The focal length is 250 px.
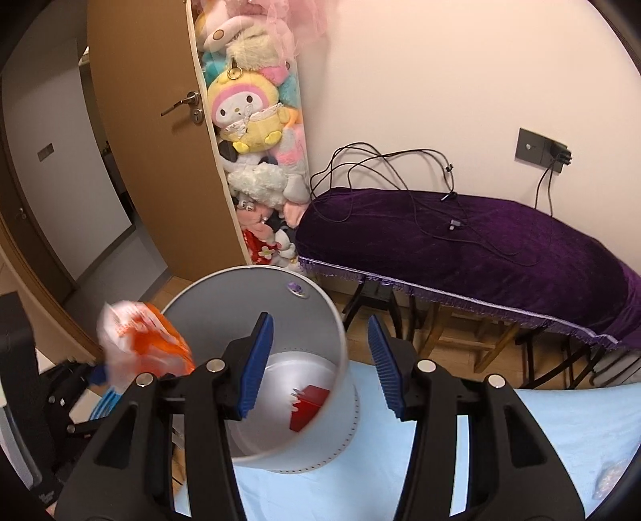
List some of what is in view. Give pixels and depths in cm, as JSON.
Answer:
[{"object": "purple-covered bench", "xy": [480, 240], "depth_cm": 46.1}, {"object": "red packet", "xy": [306, 406], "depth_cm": 38.8}, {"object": "brown door", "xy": [152, 140], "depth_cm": 75.2}]

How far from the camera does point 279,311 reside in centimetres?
33.6

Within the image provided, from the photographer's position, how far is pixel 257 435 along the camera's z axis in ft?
1.119

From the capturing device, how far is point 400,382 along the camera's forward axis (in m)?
0.074

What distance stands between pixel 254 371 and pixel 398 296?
3.170ft

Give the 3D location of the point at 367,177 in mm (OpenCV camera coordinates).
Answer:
(141, -238, 699)

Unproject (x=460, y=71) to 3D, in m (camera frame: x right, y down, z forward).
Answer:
(0.343, -0.453, 0.398)

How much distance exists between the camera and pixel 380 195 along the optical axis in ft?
2.180

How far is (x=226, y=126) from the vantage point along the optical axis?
0.461 meters

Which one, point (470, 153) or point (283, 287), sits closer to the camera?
point (283, 287)

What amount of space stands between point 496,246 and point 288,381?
0.522m

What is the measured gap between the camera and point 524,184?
1.623ft

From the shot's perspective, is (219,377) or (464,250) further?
(464,250)

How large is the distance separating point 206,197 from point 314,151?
1.486ft

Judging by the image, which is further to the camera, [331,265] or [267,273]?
[331,265]

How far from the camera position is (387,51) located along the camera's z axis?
439 millimetres

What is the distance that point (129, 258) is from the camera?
1.732 m

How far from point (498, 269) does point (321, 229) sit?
0.427 metres
